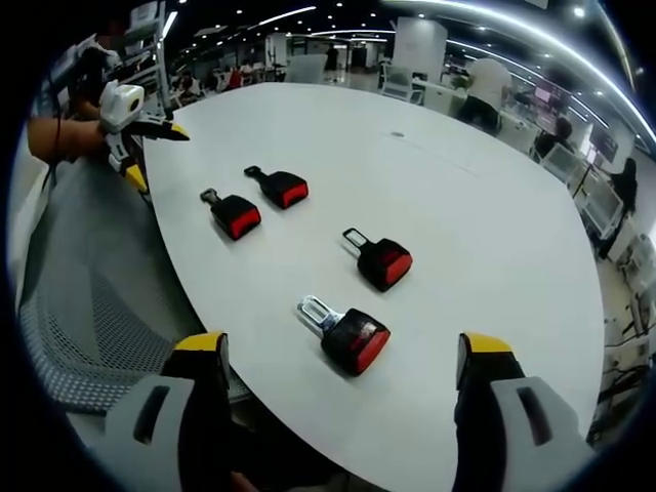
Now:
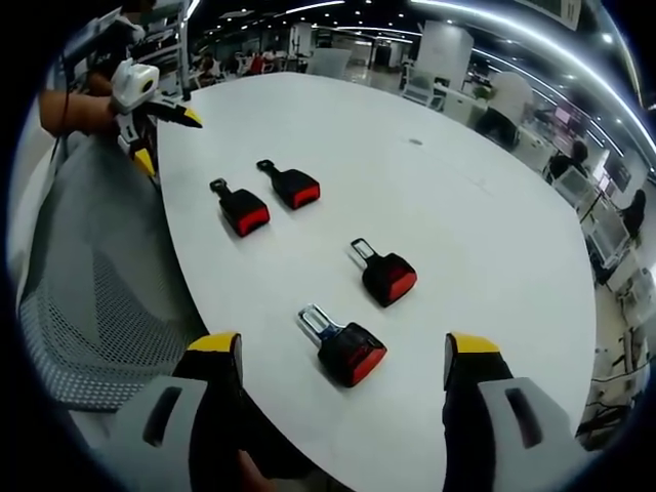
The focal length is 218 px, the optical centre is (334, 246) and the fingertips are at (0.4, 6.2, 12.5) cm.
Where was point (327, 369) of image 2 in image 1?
[331, 359]
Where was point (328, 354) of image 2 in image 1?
[331, 344]
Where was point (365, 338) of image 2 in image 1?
[366, 323]
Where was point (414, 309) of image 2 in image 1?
[412, 290]
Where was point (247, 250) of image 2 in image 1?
[241, 252]
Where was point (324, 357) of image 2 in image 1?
[327, 347]
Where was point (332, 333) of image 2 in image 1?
[333, 322]
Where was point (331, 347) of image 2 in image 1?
[333, 336]
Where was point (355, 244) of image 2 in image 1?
[347, 234]
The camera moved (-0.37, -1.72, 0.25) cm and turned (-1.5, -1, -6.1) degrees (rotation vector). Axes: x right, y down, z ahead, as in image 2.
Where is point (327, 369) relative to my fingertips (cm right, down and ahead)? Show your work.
In image 1: (331, 359)
Lens distortion: too large to triangulate
Depth: about 18.1 cm
Right of the camera: about -0.6 cm
Down from the camera: about 11.6 cm
Offset = (right, down, depth) - fingertips = (-0.6, 11.6, 18.1) - (0.4, 6.2, 12.5) = (-1.0, 5.4, 5.6) cm
Is that point where the fingertips would close? no
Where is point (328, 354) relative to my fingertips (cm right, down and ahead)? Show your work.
In image 1: (331, 344)
Lens distortion: too large to triangulate
Depth: about 17.4 cm
Right of the camera: about -0.5 cm
Down from the camera: about 9.5 cm
Offset = (right, down, depth) - fingertips = (-0.5, 9.5, 17.4) - (0.4, 6.2, 12.5) = (-0.9, 3.3, 4.9) cm
Is that point where the fingertips would close? no
